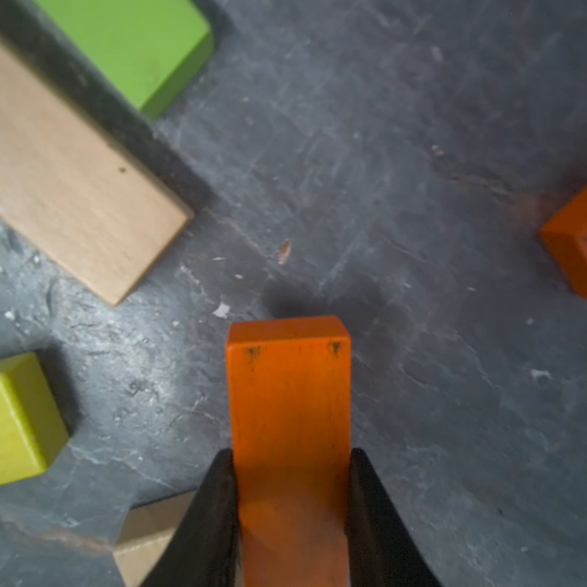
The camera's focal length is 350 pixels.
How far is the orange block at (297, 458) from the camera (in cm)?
8.8
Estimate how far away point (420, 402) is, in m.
0.123
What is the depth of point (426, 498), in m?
0.133
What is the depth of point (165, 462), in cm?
11.6
